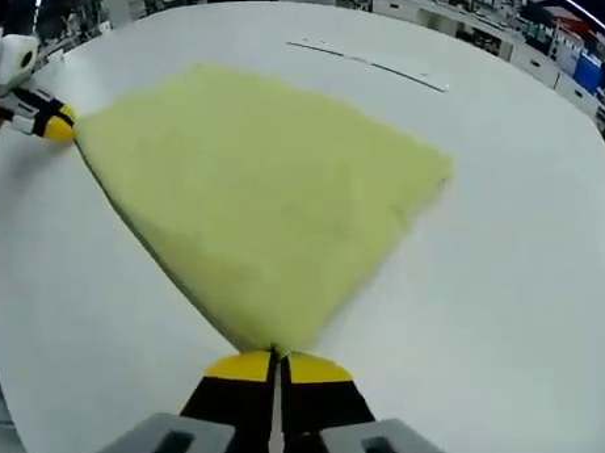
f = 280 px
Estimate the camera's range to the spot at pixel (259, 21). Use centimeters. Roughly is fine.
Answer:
58 centimeters.
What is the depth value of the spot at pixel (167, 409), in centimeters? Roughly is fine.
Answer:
10 centimeters.
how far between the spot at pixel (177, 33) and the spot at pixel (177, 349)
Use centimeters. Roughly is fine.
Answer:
80 centimeters.
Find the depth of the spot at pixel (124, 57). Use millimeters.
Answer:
479 millimeters.
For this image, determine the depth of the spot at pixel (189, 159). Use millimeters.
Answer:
208 millimeters.
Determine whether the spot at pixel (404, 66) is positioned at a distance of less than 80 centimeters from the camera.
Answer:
Yes.
